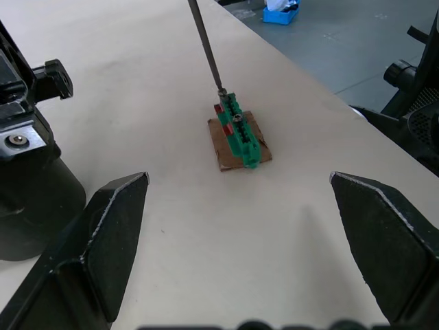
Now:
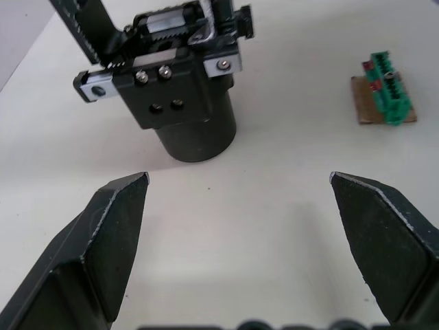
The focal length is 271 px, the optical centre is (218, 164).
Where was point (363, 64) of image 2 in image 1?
[215, 106]
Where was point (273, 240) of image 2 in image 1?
out of view
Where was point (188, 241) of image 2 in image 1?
out of view
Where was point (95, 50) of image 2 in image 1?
out of view
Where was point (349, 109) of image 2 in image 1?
[209, 156]
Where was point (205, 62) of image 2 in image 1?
out of view
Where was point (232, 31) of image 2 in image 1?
[18, 97]
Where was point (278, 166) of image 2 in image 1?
hidden
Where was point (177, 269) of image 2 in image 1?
out of view
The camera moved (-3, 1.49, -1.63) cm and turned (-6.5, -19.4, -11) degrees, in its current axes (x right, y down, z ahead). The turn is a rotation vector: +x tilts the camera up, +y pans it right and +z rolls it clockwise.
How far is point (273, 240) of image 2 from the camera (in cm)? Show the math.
Same point in image 1: out of view, so can't triangulate
Depth ≈ 12.1 cm
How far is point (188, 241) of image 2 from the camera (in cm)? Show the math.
Same point in image 1: out of view, so can't triangulate
Depth ≈ 13.1 cm
